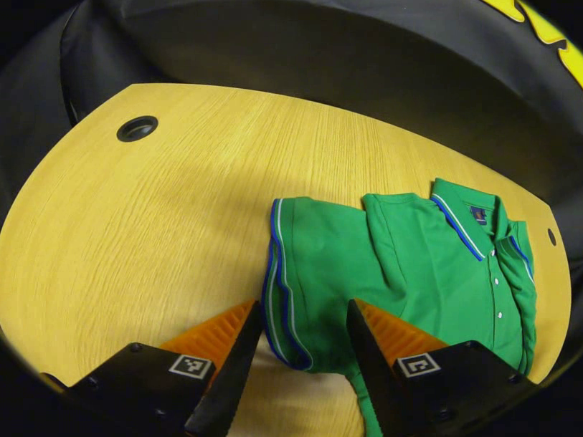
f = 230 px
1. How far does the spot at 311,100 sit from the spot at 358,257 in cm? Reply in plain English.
Just about 25.6 cm.
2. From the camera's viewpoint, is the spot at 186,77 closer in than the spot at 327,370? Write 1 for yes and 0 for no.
0
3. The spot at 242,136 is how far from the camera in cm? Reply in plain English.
Roughly 22.4 cm.
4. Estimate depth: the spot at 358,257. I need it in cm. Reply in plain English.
17.1 cm, roughly.
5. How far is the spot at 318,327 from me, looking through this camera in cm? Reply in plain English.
Depth: 13.9 cm.
